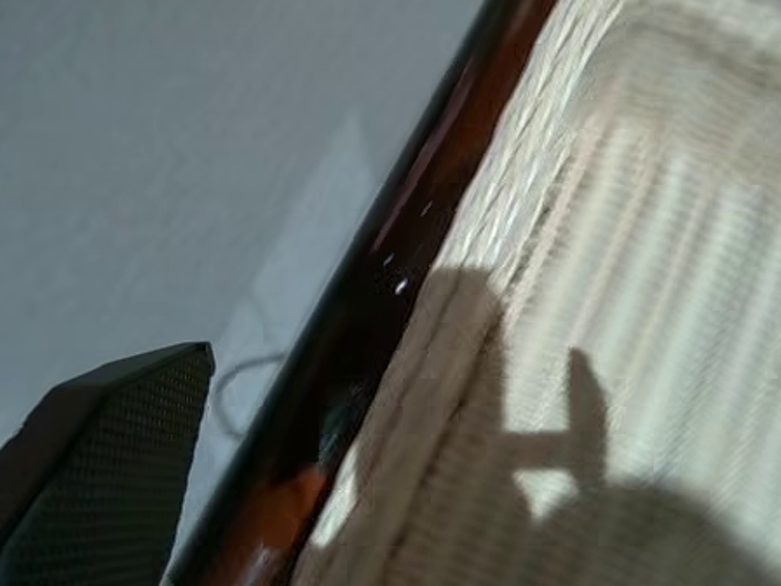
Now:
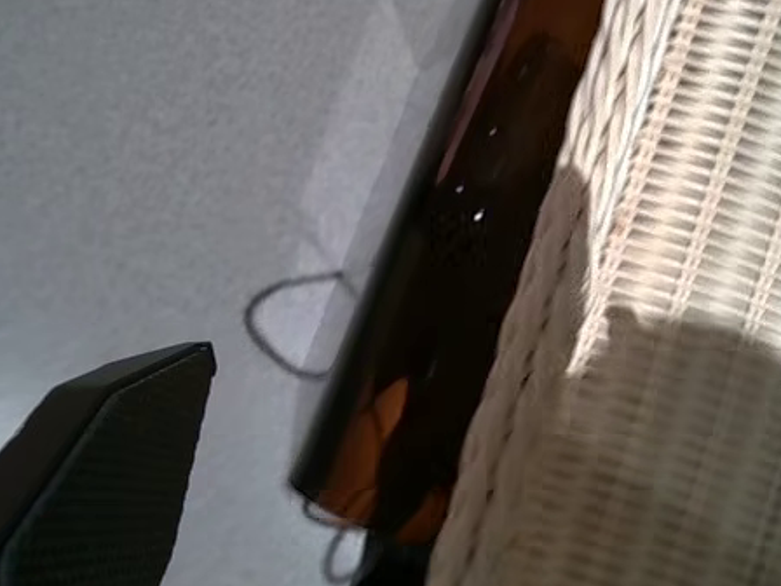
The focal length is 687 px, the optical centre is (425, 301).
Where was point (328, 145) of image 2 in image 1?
[283, 246]
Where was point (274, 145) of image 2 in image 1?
[232, 241]
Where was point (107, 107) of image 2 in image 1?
[82, 191]
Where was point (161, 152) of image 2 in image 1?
[126, 237]
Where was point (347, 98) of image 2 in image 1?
[305, 205]
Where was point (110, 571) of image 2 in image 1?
on the gripper
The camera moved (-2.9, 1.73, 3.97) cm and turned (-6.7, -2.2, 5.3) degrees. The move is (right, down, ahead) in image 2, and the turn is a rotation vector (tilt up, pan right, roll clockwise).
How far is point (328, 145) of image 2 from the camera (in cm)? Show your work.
In image 1: (283, 246)
Lens distortion: small
With the camera's turn undone = (283, 246) rotated by (6.7, 2.2, -5.3) degrees = (300, 177)
Disparity in y = 177 - 145 = 32 px
Pixels from centre = 177 - 301 = -124 px
Depth = (focal length × move down - pixels from centre × move ahead) / disparity = (687 × 1.73 - (-124) × 3.97) / 32 = (1188.51 - (-492.28)) / 32 = 1680.79 / 32 = 52.5 cm
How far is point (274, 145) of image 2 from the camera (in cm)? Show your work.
In image 1: (232, 241)
Lens distortion: small
With the camera's turn undone = (232, 241) rotated by (6.7, 2.2, -5.3) degrees = (249, 177)
Disparity in y = 177 - 145 = 32 px
Pixels from centre = 177 - 301 = -124 px
Depth = (focal length × move down - pixels from centre × move ahead) / disparity = (687 × 1.73 - (-124) × 3.97) / 32 = (1188.51 - (-492.28)) / 32 = 1680.79 / 32 = 52.5 cm
